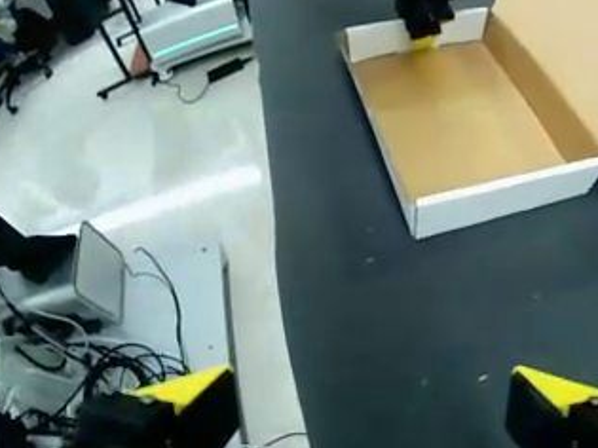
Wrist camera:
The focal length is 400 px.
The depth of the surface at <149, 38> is 155.2 centimeters.
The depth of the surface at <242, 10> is 163.4 centimeters.
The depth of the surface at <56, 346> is 90.8 centimeters.
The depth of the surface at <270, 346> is 99.5 centimeters.
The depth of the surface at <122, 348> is 95.9 centimeters.
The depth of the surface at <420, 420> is 19.5 centimeters.
